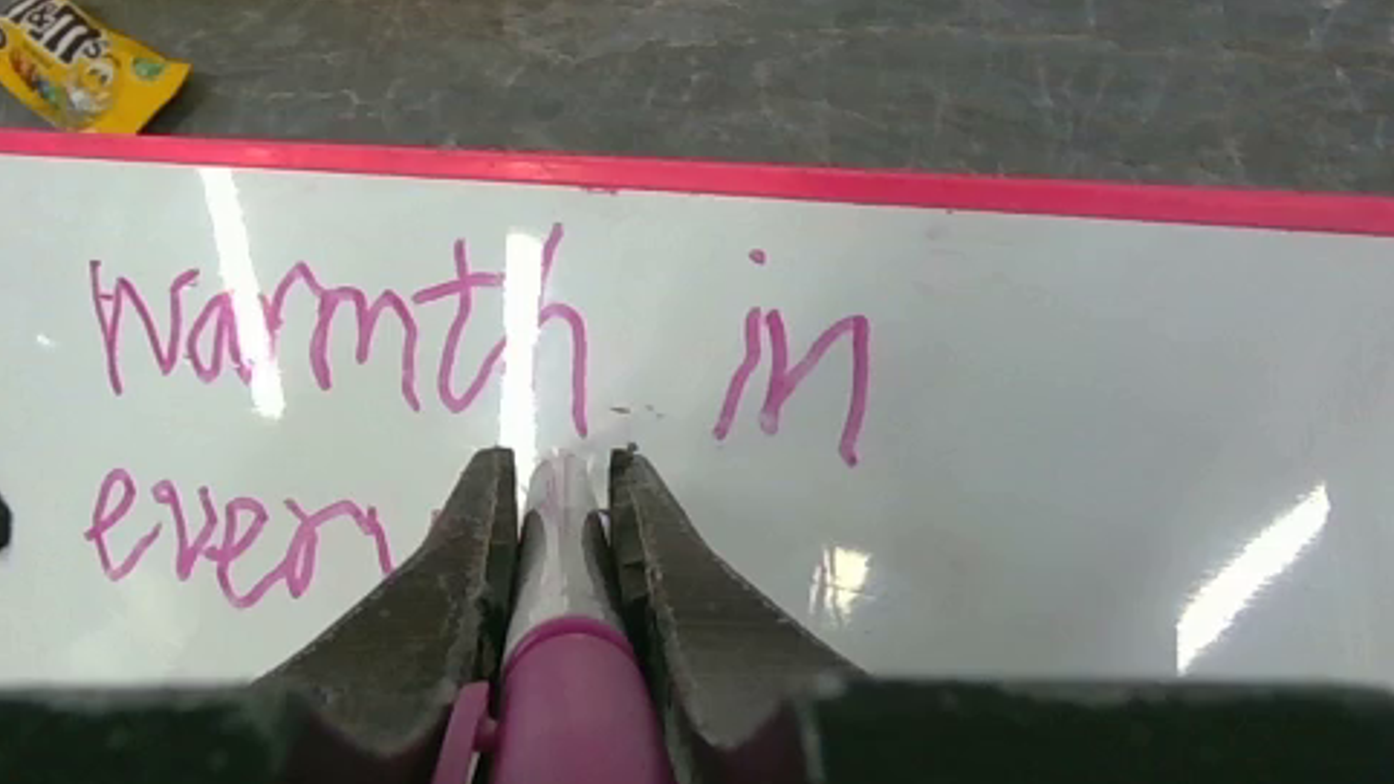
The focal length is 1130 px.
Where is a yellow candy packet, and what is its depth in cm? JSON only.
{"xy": [88, 79], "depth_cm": 51.5}
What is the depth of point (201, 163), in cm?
24.5
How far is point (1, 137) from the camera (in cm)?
26.4
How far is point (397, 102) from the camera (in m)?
0.488
